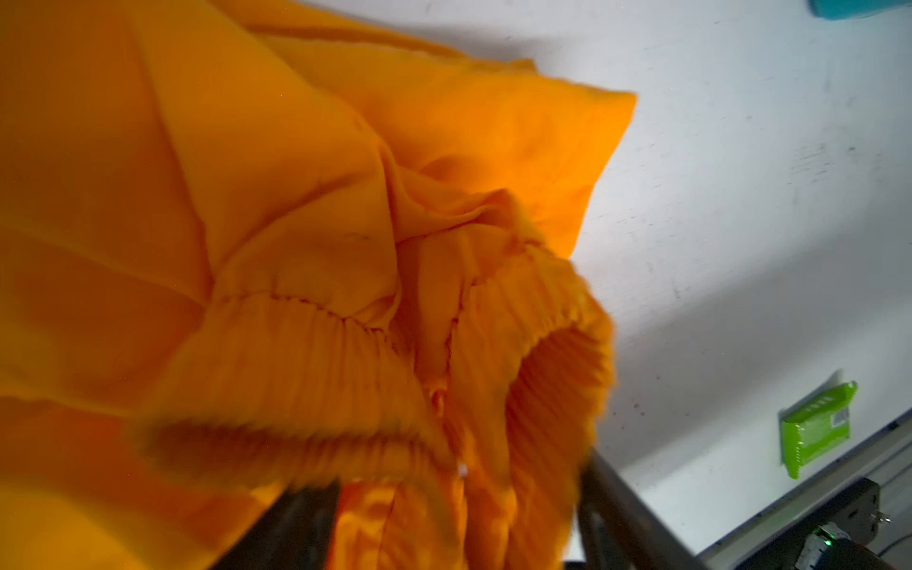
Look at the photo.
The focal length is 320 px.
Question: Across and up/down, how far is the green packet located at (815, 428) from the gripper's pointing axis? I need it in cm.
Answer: Right: 31.4 cm, down: 14.5 cm.

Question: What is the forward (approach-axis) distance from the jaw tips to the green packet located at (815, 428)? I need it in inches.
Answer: ~5.0 in.

